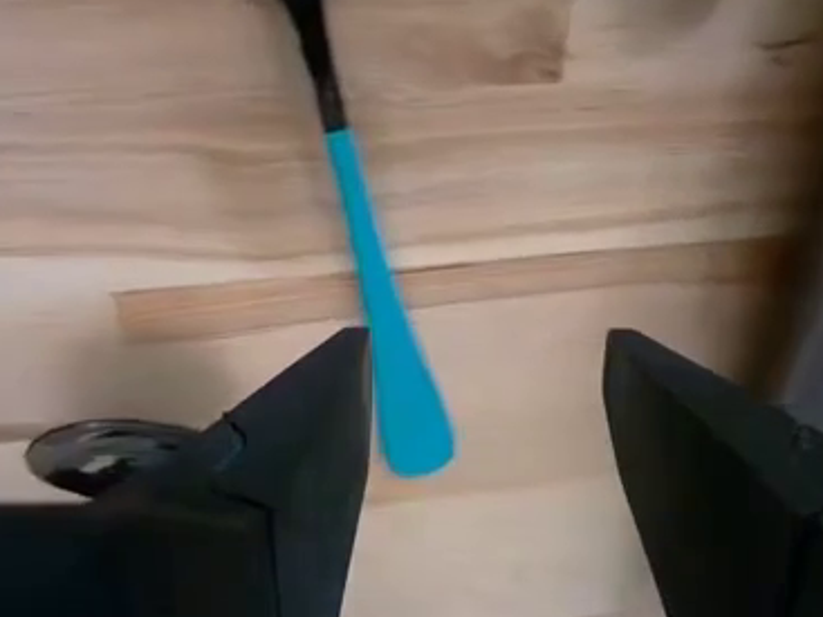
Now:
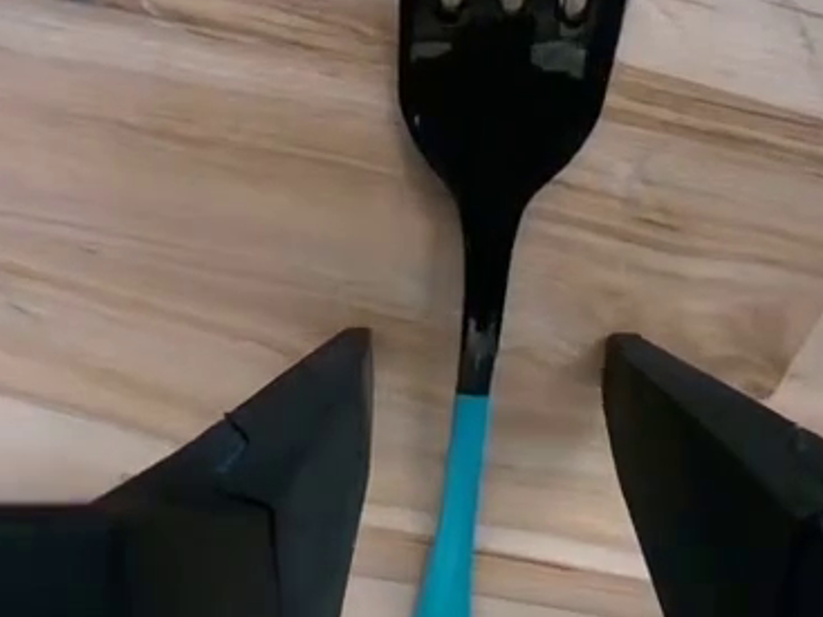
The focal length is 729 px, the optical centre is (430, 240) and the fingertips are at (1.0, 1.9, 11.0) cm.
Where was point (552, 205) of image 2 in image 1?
out of view
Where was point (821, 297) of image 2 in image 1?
out of view
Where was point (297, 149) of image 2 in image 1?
out of view
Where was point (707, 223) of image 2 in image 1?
out of view
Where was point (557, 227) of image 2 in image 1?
out of view
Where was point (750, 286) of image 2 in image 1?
out of view
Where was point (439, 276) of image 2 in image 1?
[281, 52]
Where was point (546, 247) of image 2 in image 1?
[354, 6]
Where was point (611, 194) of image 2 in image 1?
out of view
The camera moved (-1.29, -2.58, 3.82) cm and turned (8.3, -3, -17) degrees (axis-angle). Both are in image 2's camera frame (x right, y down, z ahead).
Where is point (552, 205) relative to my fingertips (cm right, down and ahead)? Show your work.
Same point in image 1: out of view, so can't triangulate
Depth ≈ 9.8 cm
Right of the camera = (x - centre x) · depth / focal length = (552 - 430) · 9.8 / 729 = 1.6 cm
Down from the camera = (y - centre y) · depth / focal length = (205 - 240) · 9.8 / 729 = -0.5 cm
Offset = (right, down, depth) - fingertips = (1.6, -0.5, 9.8) - (1.0, 1.9, 11.0) = (0.6, -2.4, -1.2) cm
Would closing now pinch that exact spot? no
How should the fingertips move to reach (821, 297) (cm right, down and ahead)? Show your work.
Same point in image 1: out of view, so can't triangulate
Depth ≈ 10.3 cm
Right of the camera = (x - centre x) · depth / focal length = (821 - 430) · 10.3 / 729 = 5.5 cm
Down from the camera = (y - centre y) · depth / focal length = (297 - 240) · 10.3 / 729 = 0.8 cm
Offset = (right, down, depth) - fingertips = (5.5, 0.8, 10.3) - (1.0, 1.9, 11.0) = (4.5, -1.1, -0.7) cm
Would closing now pinch that exact spot? maybe
